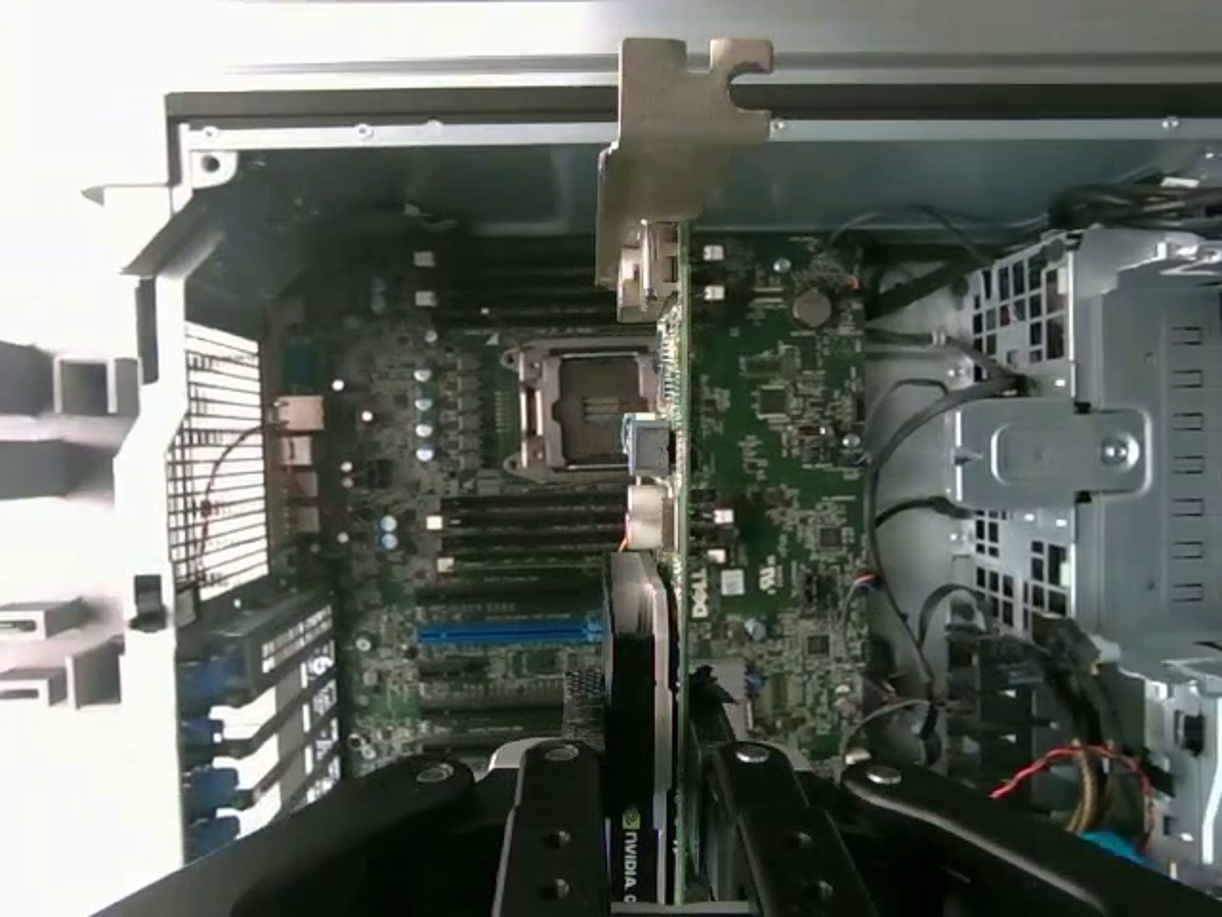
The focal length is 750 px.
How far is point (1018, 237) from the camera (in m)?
0.395
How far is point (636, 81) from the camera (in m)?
0.117
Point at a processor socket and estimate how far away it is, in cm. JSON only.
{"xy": [579, 383], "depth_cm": 39.6}
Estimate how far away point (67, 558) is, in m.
0.408
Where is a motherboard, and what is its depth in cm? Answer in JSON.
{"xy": [461, 501], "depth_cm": 39.4}
